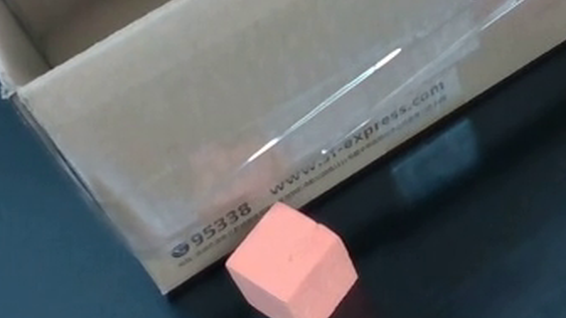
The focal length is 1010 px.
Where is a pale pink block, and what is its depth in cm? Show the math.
Pixel: (293, 271)
Endpoints: (248, 236), (338, 303)
Size in pixels = sqrt((338 - 248)^2 + (303 - 236)^2) = 112 px
Real size: about 4.9 cm
Depth = focal length * real size / size in pixels = 1010 * 4.9 / 112 = 44.2 cm
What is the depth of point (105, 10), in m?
0.594
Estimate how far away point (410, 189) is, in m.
0.472
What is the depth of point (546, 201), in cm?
45.0
